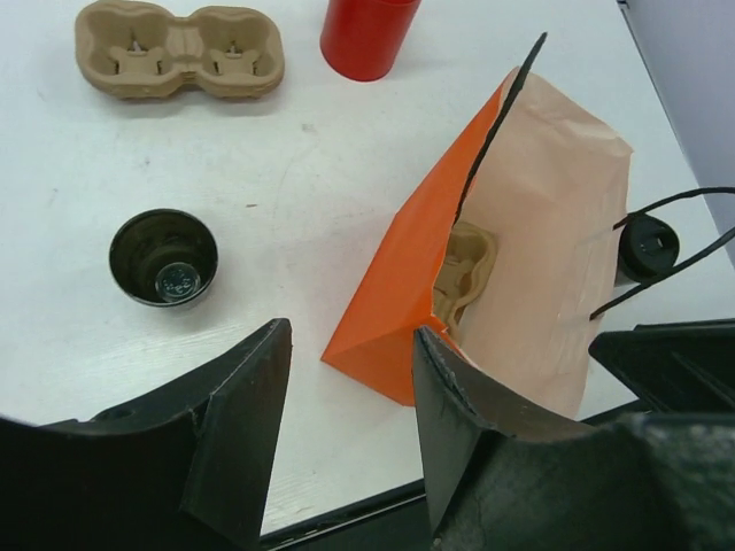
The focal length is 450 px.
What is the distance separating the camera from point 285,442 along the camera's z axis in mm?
468

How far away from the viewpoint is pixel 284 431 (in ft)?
1.54

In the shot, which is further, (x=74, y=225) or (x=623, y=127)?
(x=623, y=127)

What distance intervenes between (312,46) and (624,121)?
1.662 ft

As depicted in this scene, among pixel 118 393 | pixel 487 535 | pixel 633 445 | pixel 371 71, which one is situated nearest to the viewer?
pixel 633 445

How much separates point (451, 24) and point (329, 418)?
1.953 feet

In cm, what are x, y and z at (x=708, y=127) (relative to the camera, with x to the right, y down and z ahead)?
(56.1, -25.0, 73.0)

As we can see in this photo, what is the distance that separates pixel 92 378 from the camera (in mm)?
436

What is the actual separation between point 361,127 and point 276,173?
13.3 centimetres

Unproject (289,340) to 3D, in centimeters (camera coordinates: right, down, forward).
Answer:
(-2.5, 2.0, 15.4)

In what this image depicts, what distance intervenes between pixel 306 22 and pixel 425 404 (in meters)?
0.64

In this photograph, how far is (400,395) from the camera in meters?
0.45

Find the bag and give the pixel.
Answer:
(391,287)

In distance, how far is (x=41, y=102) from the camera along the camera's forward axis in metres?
0.49

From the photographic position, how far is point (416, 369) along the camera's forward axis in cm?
13.4

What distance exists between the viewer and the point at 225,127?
1.771 ft

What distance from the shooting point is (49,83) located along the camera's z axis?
0.50 metres

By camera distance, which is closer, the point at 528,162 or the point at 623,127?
the point at 528,162
